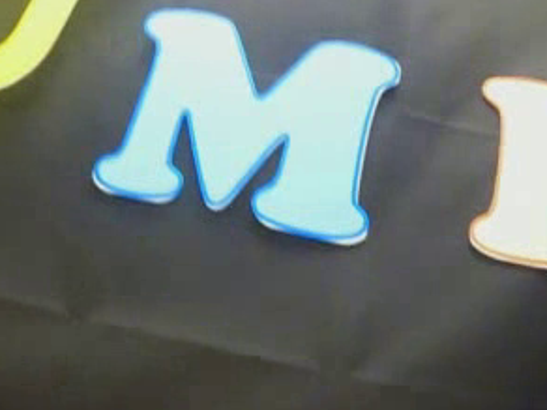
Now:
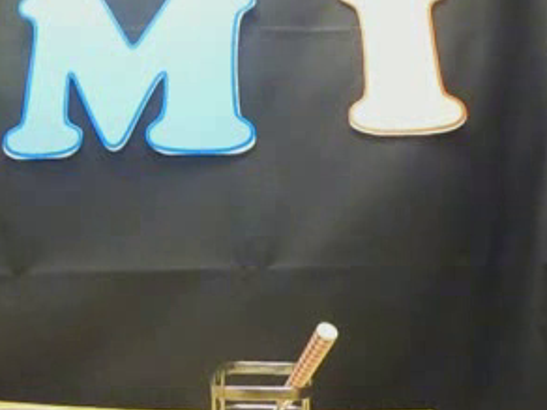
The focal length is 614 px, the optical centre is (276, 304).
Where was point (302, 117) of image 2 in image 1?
[420, 219]
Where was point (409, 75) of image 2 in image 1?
[540, 199]
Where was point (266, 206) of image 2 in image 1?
[362, 308]
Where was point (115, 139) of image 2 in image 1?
[217, 196]
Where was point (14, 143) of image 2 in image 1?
[105, 171]
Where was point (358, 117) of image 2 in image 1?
[479, 233]
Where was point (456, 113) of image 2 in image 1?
out of view
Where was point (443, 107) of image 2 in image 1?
out of view
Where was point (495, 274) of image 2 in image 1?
out of view
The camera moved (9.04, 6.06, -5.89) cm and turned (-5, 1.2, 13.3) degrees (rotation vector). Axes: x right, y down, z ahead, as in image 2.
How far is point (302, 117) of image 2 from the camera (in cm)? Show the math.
Match in image 1: (420, 219)
Lens distortion: too large to triangulate
Depth by eye ≈ 77.6 cm
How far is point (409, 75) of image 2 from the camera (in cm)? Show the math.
Match in image 1: (540, 199)
Lens distortion: too large to triangulate
Depth by eye ≈ 77.7 cm
